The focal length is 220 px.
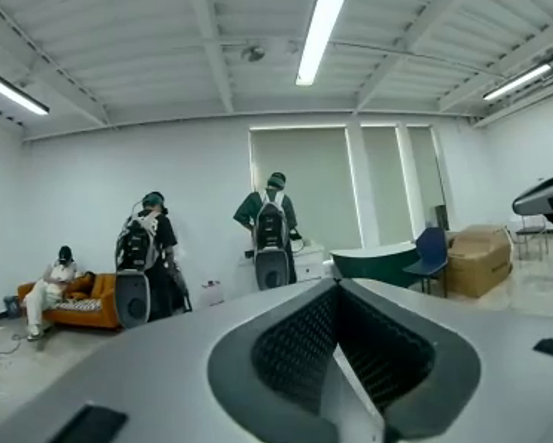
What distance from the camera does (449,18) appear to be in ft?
3.999

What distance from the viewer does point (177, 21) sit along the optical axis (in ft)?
5.128

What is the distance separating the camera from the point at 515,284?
1.801 meters

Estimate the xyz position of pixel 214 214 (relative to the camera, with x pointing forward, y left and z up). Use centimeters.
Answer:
(343.2, 90.7, 8.3)

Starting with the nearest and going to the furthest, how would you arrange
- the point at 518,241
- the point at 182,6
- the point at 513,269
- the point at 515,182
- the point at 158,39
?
the point at 182,6
the point at 158,39
the point at 513,269
the point at 518,241
the point at 515,182

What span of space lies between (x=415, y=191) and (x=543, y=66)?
304.7cm

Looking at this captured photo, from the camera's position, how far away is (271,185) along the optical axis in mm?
2557

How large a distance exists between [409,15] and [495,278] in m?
3.326

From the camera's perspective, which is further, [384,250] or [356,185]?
[356,185]

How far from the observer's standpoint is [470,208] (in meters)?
3.581

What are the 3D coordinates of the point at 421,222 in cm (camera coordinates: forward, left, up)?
(351.2, -257.2, -12.1)

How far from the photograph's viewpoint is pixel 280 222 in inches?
92.85

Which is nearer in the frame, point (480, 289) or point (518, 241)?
point (480, 289)

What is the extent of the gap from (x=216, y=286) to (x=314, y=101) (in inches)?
121.95

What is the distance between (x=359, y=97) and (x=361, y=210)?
1922 millimetres

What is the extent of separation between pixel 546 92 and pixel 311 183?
194.08 inches

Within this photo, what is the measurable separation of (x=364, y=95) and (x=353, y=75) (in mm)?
461

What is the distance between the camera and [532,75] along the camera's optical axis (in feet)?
4.496

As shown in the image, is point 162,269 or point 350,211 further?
point 350,211

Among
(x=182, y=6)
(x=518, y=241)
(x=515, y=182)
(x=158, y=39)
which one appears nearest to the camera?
(x=182, y=6)

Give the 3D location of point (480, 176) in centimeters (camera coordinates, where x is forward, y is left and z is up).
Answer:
(358.7, -453.1, 80.8)

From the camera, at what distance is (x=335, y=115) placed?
138.02 inches

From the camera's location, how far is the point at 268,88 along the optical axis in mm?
2894
